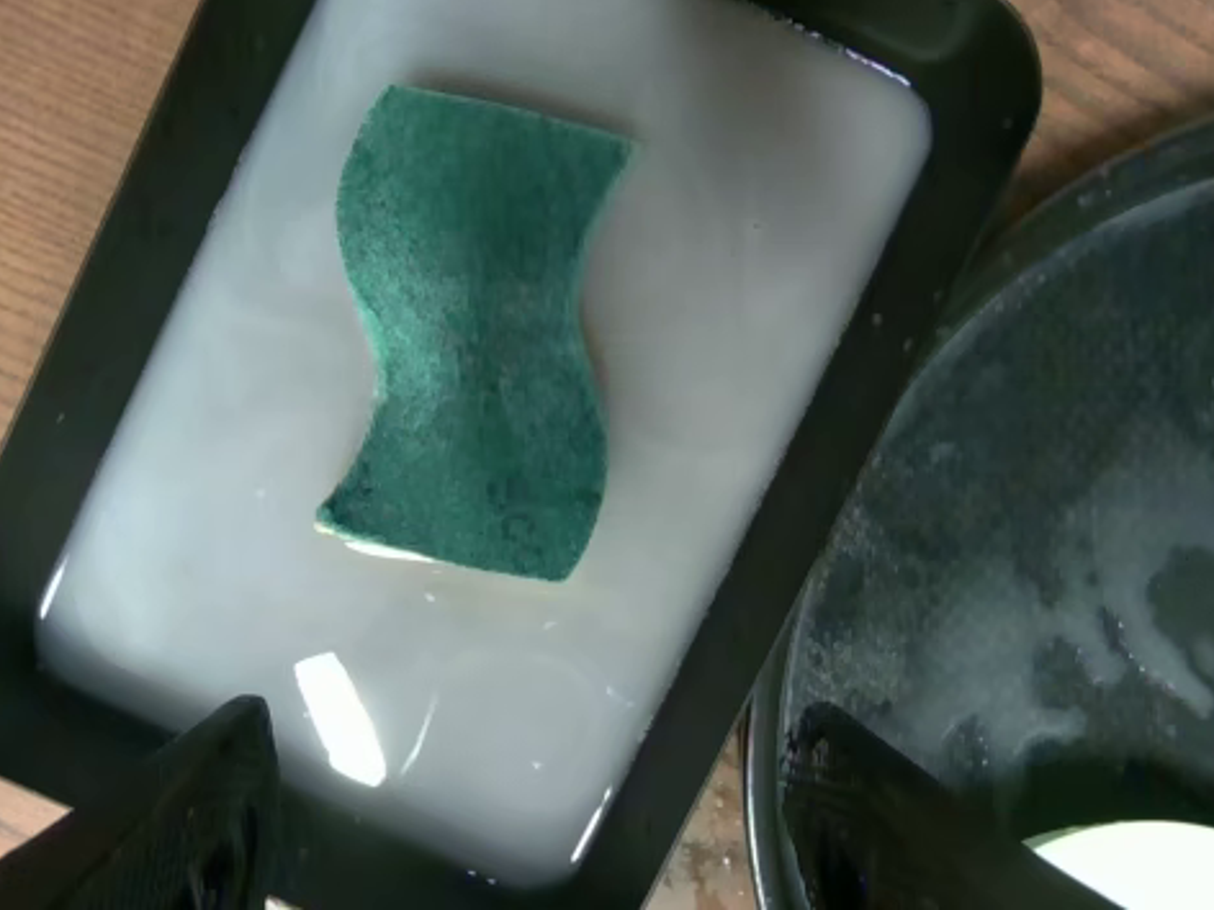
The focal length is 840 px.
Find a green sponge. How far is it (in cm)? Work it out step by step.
Location: (479, 178)
Opposite edges: (455, 562), (488, 103)
Apparent size = √((488 - 455)² + (562 - 103)²) = 460 px
Real size ≈ 11.1 cm
Distance from the camera = focal length × real size / apparent size = 840 × 11.1 / 460 = 20.3 cm
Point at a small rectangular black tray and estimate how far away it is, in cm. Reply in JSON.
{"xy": [16, 721], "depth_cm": 21.3}
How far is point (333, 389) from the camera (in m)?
0.231
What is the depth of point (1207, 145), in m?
0.221
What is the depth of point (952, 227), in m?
0.210
